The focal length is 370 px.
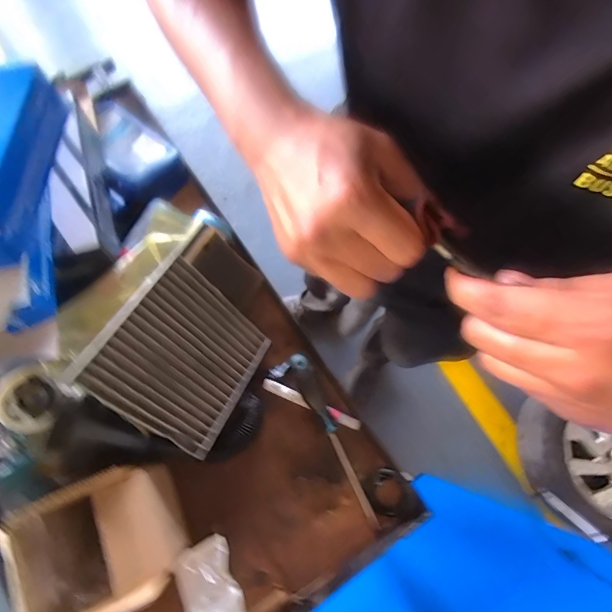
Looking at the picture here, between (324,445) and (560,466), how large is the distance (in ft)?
3.701

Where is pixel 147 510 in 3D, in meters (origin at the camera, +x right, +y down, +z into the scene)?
(-0.178, 0.230, 0.414)

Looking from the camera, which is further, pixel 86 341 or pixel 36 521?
pixel 86 341

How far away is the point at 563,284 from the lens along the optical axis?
0.182 m

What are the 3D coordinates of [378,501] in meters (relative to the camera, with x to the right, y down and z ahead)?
(0.097, 0.261, 0.493)

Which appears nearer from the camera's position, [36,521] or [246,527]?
[36,521]

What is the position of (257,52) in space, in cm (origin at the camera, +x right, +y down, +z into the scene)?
(-3.1, -16.3, 23.7)

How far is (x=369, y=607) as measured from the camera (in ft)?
2.119

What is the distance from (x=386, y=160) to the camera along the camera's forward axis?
218 mm

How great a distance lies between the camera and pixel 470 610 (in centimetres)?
54.1

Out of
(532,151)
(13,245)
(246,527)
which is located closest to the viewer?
(532,151)

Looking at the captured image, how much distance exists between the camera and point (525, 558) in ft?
1.854

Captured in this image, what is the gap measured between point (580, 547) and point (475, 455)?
2.697 ft

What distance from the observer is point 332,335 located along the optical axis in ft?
4.677

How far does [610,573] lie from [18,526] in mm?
684

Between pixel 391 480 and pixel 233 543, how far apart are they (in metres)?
0.221

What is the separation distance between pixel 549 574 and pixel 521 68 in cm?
64.2

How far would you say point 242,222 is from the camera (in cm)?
154.3

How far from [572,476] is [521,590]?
89.9 cm

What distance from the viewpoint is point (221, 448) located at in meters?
0.501

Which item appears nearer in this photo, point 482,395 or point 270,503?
point 270,503

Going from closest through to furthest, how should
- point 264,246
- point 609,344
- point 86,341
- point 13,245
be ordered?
point 609,344
point 13,245
point 86,341
point 264,246

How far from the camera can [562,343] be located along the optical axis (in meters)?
0.165
